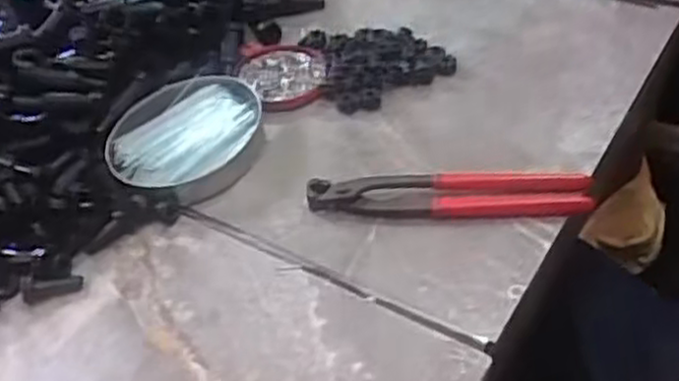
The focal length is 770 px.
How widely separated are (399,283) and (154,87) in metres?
0.276

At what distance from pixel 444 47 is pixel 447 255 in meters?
0.232

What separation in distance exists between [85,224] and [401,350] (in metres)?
0.246

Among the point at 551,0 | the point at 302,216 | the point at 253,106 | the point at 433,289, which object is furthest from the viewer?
the point at 551,0

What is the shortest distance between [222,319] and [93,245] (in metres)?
0.119

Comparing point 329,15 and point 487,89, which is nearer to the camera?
point 487,89

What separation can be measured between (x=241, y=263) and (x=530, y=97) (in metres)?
0.279

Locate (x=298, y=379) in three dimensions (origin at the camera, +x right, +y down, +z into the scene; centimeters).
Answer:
(-2.5, 11.5, 47.2)

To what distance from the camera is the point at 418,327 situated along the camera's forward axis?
1.606 ft

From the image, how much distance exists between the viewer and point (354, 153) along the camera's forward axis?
62.1 cm

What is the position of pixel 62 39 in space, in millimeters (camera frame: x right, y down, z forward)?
(-227, -123, 634)

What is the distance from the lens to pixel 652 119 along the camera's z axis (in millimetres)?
847

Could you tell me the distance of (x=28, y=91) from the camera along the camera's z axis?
24.08 inches

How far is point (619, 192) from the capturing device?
0.797m

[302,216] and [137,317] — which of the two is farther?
[302,216]

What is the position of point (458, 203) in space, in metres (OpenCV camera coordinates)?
(0.084, 0.009, 0.545)

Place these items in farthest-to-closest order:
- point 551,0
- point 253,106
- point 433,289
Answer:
point 551,0 → point 253,106 → point 433,289

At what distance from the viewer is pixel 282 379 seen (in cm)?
47.4

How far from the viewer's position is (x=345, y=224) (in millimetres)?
554

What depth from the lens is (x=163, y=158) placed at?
606mm

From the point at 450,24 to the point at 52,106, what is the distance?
355 millimetres

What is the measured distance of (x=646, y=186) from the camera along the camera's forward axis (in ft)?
2.621
